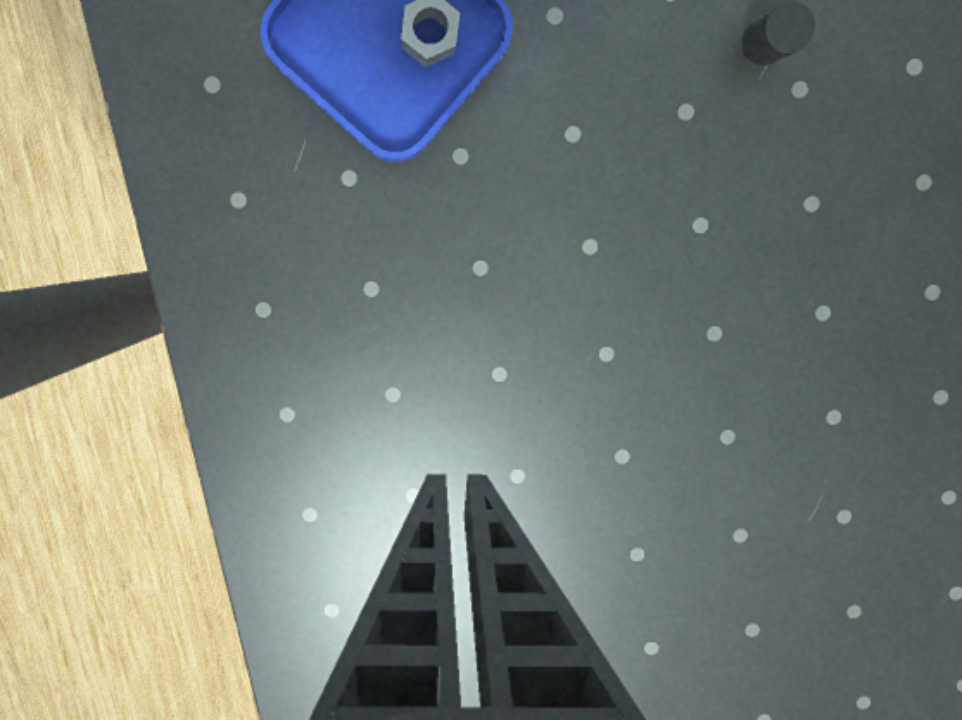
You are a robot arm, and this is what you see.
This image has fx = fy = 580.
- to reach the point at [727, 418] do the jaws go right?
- yes
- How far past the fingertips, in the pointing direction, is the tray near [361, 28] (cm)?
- 22.7 centimetres
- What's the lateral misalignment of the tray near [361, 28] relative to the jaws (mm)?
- 34 millimetres left
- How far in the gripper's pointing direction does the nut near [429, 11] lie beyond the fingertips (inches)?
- 8.7 inches
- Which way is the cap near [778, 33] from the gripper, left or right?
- right
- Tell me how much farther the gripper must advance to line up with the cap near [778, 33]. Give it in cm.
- 21.0 centimetres
